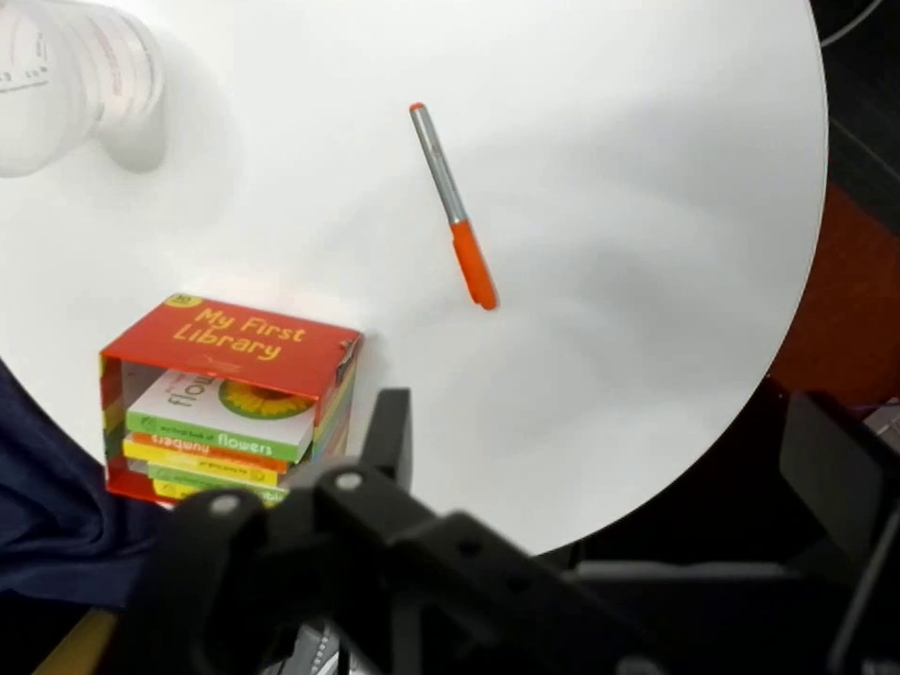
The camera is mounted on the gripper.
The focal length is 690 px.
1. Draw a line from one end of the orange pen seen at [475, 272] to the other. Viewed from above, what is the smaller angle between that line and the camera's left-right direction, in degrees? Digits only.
71
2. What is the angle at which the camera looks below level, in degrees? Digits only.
63
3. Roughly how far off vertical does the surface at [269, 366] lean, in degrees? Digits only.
1
